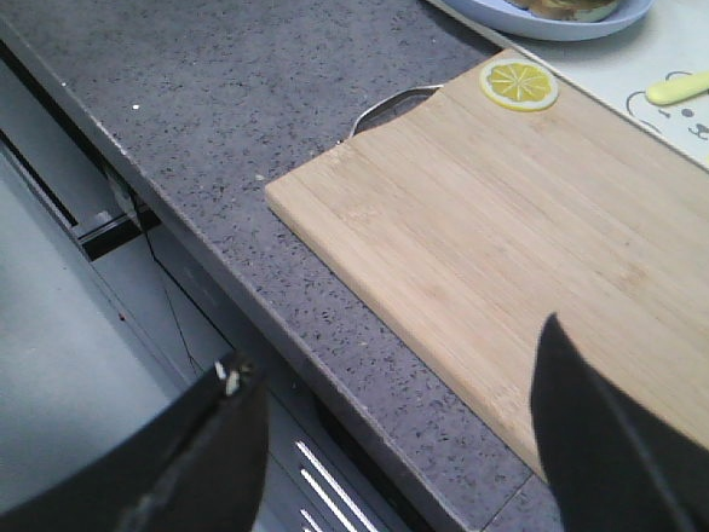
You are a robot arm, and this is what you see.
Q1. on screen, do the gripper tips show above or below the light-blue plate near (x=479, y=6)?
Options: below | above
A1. below

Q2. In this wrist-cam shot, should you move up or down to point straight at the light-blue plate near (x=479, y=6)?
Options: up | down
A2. up

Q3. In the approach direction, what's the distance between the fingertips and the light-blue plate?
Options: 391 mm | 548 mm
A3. 391 mm

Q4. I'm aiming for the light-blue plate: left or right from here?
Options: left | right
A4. right

